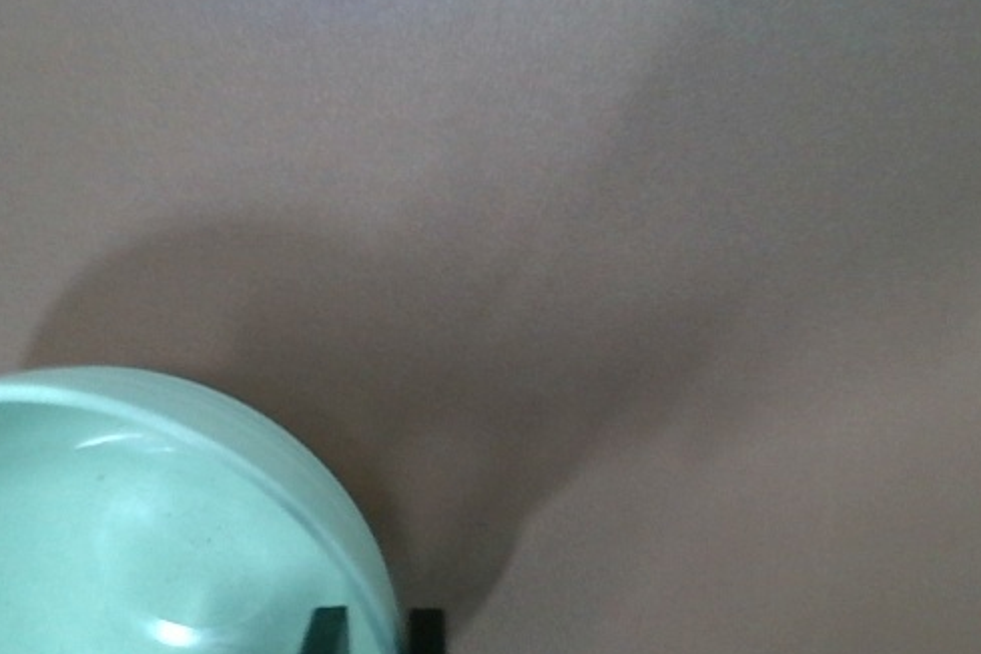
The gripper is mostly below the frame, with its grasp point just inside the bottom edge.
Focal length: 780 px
Looking at the image, how far left or right of the fingertips is the green bowl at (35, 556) in centimetres?

8.3 left

How far must I push the gripper forward so the fingertips line up with the green bowl in centimetres?

2.1

How far vertically does the green bowl sit from the gripper's forward line, in the gripper's own frame in centimetres?

1.2 up

